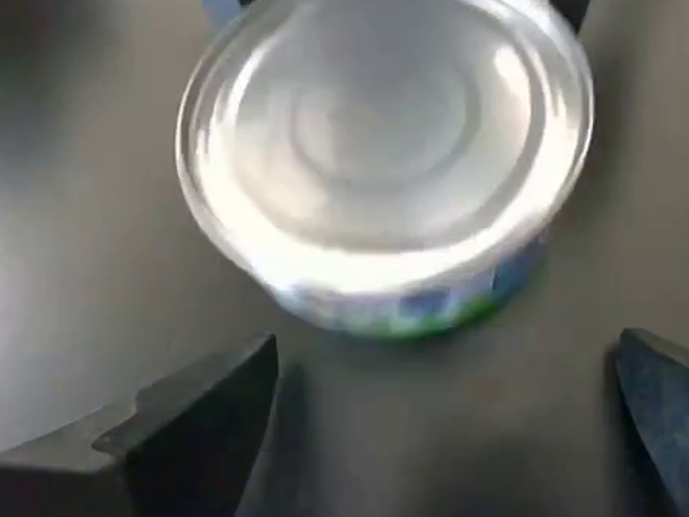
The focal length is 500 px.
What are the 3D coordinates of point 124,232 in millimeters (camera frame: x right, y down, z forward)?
(-59, -7, 143)

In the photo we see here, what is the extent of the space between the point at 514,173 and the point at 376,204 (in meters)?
0.025

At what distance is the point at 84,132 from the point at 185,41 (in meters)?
0.042

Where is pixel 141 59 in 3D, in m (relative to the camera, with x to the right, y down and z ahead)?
(-0.063, -0.063, 0.167)

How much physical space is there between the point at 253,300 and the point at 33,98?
0.341 feet

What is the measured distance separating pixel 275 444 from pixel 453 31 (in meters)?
0.096

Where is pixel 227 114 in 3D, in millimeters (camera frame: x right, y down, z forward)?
(-23, -28, 103)

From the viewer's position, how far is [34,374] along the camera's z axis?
132 mm

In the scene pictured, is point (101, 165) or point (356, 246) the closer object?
point (356, 246)

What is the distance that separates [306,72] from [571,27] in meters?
0.072

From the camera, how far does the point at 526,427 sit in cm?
10.4

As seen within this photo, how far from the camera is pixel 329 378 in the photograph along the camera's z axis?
0.117 metres

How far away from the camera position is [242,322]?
0.126 metres

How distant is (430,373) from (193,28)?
0.435 feet

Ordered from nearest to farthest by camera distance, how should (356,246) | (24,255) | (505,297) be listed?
(356,246), (505,297), (24,255)

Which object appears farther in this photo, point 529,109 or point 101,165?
point 101,165

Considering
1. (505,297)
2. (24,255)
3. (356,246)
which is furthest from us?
(24,255)

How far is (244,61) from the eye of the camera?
0.106 m

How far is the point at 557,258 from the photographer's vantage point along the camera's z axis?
11.6cm

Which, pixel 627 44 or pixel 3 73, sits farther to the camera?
pixel 3 73

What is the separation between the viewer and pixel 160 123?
0.155 metres

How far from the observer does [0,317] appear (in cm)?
14.0

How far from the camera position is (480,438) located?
105 mm
